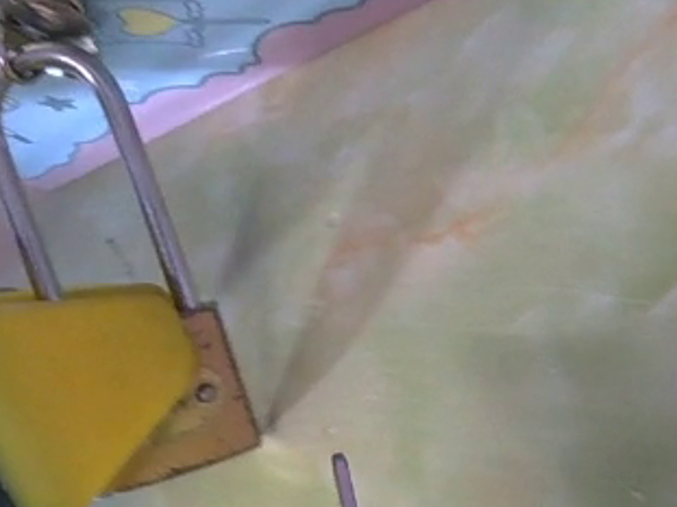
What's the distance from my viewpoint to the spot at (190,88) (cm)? approximately 16.6 cm
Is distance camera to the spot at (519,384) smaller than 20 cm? yep
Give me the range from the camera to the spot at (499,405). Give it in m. approximately 0.116 m
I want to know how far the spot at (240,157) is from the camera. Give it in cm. approximately 16.7 cm
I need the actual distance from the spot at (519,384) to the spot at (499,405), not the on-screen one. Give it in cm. approximately 0.4 cm
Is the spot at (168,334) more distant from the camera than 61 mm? yep
